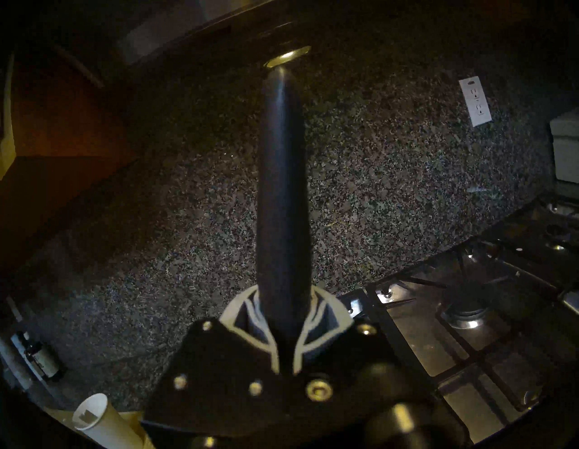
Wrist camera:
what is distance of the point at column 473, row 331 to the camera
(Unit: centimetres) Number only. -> 27.4
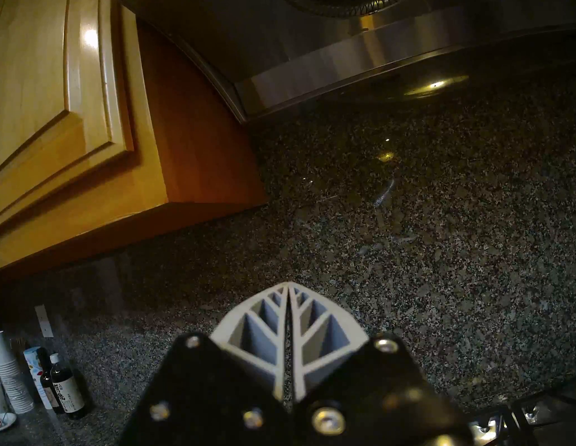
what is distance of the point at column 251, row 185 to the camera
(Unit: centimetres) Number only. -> 47.6
